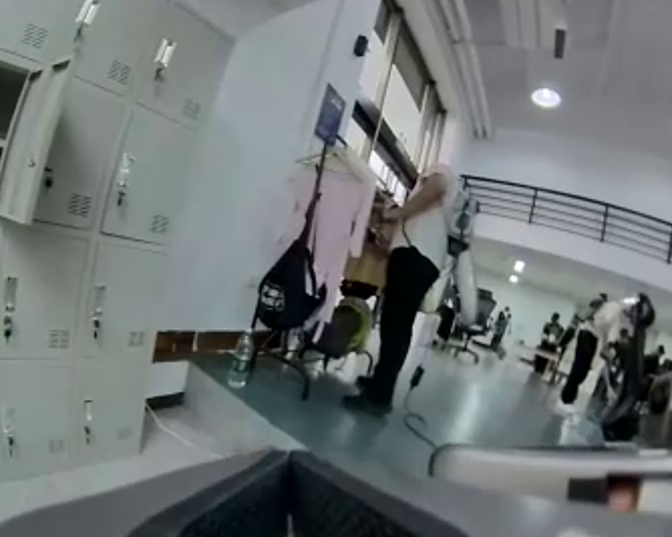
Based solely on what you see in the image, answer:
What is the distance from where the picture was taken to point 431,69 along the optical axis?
4449 millimetres

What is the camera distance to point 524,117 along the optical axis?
497.0 cm

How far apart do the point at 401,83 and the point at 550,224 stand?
3.51 metres

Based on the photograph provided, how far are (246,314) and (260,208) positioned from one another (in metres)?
0.73

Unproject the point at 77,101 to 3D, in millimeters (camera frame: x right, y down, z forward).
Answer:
(-713, -514, 637)

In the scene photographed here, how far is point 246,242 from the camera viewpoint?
1868 mm

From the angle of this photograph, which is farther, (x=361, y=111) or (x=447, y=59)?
(x=447, y=59)

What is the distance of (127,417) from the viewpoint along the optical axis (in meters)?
0.94

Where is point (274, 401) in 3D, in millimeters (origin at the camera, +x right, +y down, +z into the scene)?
(-290, 657, 1386)

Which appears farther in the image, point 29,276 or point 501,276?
point 501,276

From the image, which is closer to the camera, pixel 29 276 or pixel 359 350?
pixel 29 276

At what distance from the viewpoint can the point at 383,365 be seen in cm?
180.3

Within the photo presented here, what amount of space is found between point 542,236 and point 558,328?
5.342ft

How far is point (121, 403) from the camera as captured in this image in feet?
3.00

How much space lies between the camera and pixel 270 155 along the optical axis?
6.182 ft

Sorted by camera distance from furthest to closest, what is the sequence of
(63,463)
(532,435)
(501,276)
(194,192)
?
(501,276)
(532,435)
(194,192)
(63,463)

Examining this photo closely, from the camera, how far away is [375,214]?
79.98 inches

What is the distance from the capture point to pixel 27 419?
23.79 inches

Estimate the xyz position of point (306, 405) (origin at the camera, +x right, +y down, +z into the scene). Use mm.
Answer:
(-134, 698, 1449)

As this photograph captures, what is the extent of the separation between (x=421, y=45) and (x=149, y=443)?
5.44 meters

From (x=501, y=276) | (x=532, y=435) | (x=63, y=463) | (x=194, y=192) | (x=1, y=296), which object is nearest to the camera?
(x=1, y=296)

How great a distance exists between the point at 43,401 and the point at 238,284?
1309 millimetres

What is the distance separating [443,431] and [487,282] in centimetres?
416.4
